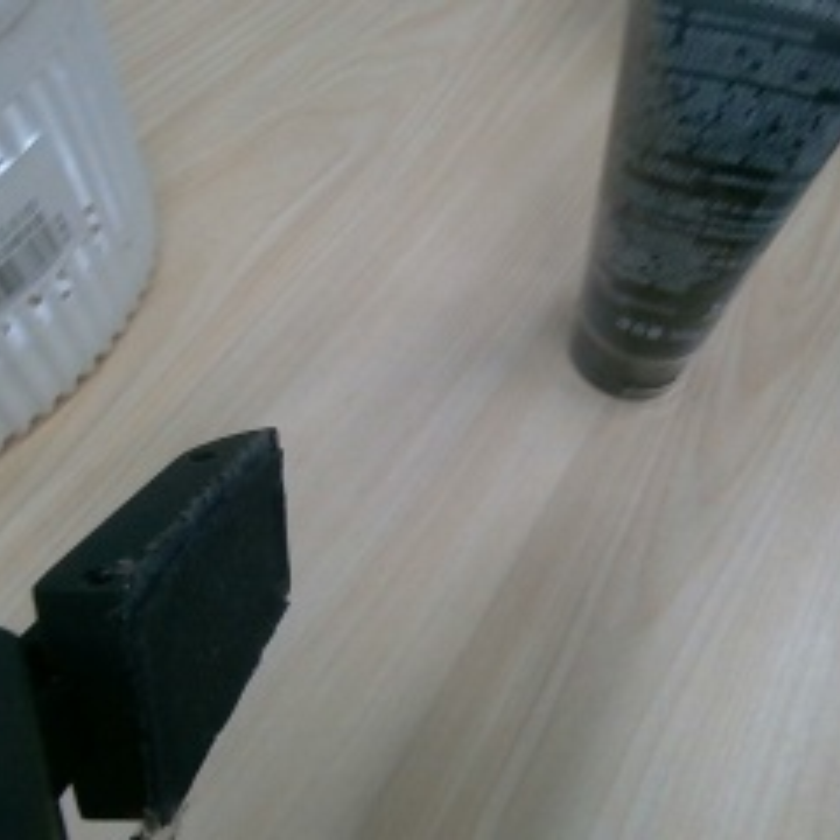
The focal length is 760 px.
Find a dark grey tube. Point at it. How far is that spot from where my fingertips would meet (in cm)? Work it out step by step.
Where the fingertips would meet: pixel (579, 470), depth ~ 11.4 cm
Dark grey tube: pixel (754, 75), depth ~ 14.0 cm
Ahead = object depth - fingertip depth = 14.0 - 11.4 = 2.6 cm
Right of the fingertips ~ 3.5 cm
Down from the fingertips ~ -7.1 cm
Straight-line distance = sqrt(ahead**2 + right**2 + down**2) = sqrt(2.6**2 + 3.5**2 + (-7.1)**2) = 8.3 cm
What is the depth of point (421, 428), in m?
0.218
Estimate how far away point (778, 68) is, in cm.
13.7
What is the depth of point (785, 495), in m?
0.223
